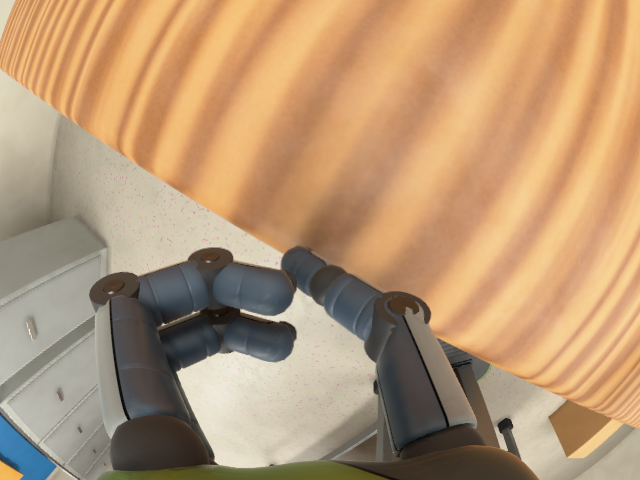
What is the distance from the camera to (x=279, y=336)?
0.286 feet

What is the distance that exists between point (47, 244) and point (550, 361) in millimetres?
2109

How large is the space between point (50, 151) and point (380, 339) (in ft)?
8.53

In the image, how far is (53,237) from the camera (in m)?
1.11

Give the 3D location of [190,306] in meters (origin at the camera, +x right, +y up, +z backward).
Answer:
(-0.040, -0.021, -0.074)

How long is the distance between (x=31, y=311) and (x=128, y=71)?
1721mm

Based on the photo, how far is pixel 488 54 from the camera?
0.302 ft

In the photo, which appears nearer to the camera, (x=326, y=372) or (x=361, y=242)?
(x=361, y=242)

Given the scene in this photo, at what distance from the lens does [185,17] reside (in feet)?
0.36

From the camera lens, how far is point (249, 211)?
13.9 cm

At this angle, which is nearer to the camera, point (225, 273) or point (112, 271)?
point (225, 273)

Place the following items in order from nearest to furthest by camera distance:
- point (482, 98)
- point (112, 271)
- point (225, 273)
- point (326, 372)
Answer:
1. point (225, 273)
2. point (482, 98)
3. point (326, 372)
4. point (112, 271)

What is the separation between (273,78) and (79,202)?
2.14 m

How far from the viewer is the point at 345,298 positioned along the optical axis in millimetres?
92

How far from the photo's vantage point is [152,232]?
128.3 cm

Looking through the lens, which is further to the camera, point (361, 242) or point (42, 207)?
point (42, 207)

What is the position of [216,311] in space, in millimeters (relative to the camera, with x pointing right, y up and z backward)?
(-39, -27, -92)

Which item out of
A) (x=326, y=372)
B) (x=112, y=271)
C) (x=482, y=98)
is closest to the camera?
(x=482, y=98)

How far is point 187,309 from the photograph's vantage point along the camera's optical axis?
74 mm

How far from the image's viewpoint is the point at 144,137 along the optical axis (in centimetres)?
13.7

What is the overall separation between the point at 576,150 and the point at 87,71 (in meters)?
0.36

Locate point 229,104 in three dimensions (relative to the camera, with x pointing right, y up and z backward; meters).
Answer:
(-0.048, 0.072, -0.123)

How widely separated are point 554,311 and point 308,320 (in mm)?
1205
